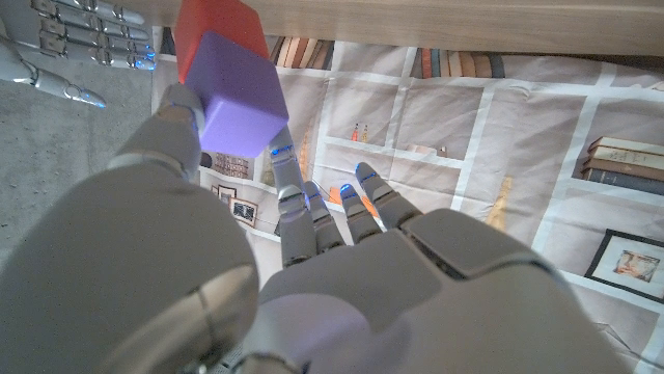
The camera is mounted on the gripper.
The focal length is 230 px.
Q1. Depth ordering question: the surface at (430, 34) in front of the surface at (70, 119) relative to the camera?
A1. Yes.

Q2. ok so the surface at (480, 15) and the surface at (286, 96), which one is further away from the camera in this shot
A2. The surface at (286, 96) is the more distant one.

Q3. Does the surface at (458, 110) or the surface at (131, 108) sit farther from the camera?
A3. The surface at (131, 108) is farther.

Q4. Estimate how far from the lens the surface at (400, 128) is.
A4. Its depth is about 53.2 cm.

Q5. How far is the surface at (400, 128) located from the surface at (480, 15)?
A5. I'd say 22.2 cm.

